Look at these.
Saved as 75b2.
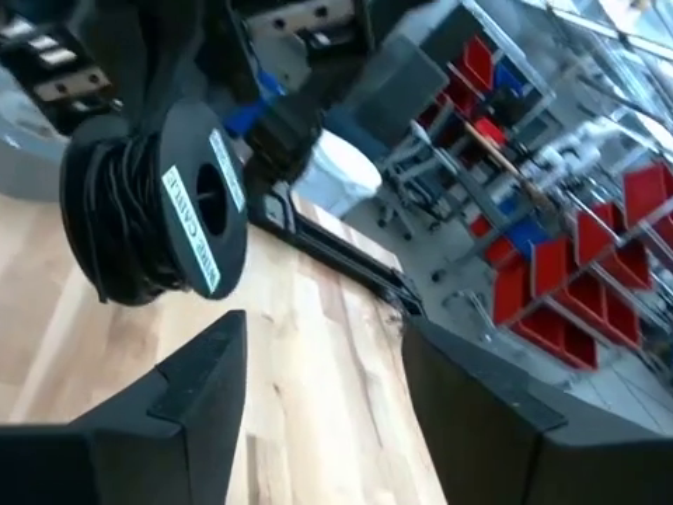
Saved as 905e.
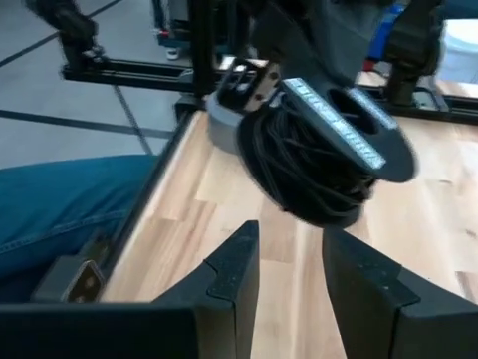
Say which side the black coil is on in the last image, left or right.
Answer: right
